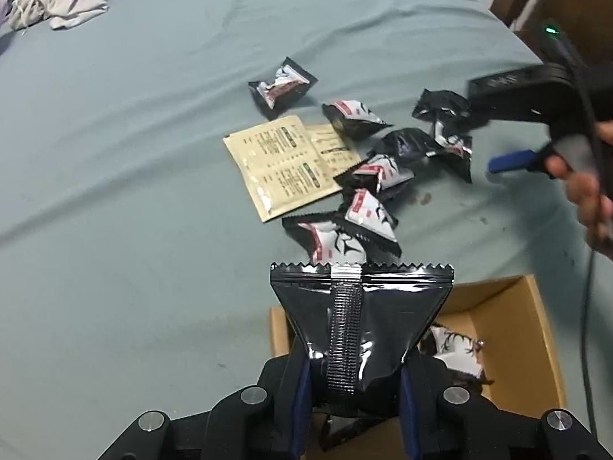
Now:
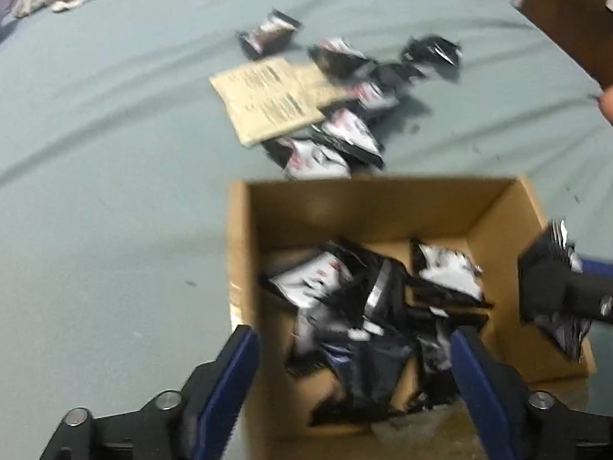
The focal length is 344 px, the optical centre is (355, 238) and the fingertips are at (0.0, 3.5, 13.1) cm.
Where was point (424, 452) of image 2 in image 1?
out of view
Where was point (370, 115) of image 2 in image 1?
[387, 194]
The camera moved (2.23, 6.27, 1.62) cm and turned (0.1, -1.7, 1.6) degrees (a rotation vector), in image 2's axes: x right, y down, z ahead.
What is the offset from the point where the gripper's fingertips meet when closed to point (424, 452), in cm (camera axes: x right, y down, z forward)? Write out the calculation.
In image 1: out of view, so can't triangulate
Depth ≈ 11.4 cm
Right of the camera ≈ 2.7 cm
Down from the camera ≈ 8.4 cm
Offset = (right, down, depth) - fingertips = (2.7, 8.4, 11.4) - (0.0, 3.5, 13.1) = (2.7, 4.9, -1.7) cm
Is that point where the fingertips would close? no
